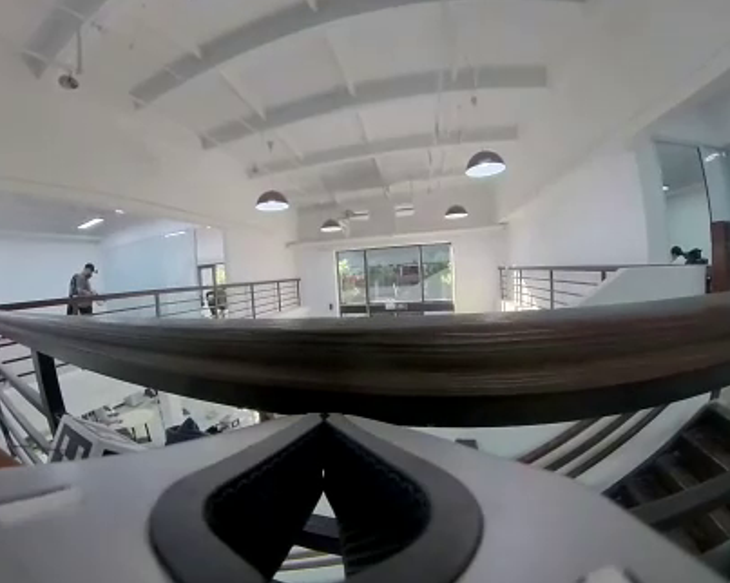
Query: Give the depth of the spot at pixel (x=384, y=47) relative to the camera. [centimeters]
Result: 202.7
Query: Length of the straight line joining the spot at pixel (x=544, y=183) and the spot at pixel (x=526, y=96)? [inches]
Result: 41.7
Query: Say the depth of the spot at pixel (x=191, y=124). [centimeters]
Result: 266.0
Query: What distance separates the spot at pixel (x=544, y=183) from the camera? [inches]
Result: 120.9
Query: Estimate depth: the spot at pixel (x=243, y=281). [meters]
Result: 4.418
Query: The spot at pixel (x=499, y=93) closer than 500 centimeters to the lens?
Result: Yes.
